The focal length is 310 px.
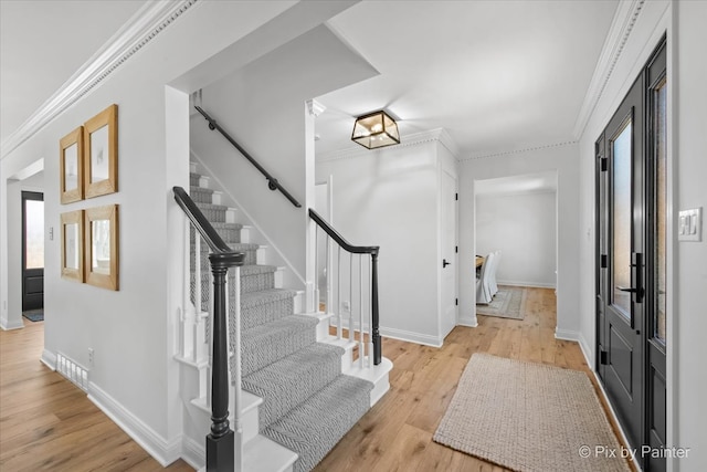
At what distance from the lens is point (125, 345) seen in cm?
196

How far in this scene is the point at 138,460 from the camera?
1688 millimetres

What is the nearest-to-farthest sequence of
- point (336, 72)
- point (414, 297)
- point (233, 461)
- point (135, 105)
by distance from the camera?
point (233, 461) → point (135, 105) → point (336, 72) → point (414, 297)

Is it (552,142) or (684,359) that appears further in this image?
(552,142)

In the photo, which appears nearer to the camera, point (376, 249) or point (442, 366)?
point (376, 249)

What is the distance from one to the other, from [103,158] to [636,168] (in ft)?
10.8

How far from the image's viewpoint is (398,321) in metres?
3.77

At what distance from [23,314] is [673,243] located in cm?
768

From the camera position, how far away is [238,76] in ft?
9.32

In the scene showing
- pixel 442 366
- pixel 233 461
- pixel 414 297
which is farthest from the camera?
pixel 414 297

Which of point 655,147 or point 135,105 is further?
point 135,105

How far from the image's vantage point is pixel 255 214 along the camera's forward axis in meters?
2.93

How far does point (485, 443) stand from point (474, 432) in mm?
109

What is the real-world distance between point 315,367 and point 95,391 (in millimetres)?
1680

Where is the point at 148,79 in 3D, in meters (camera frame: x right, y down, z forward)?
(-1.19, -0.91, 1.79)

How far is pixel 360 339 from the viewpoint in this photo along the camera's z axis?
95.7 inches

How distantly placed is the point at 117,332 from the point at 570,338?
4537 millimetres

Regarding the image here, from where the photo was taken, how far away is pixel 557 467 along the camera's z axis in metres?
1.65

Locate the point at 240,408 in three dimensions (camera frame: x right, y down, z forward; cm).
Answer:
(-55, 83, 148)

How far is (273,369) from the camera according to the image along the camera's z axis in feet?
6.33

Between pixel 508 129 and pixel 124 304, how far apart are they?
3.88 metres

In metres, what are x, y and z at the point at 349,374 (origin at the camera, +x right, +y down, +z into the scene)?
(-0.03, 1.04, 2.32)

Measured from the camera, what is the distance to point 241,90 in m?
2.94
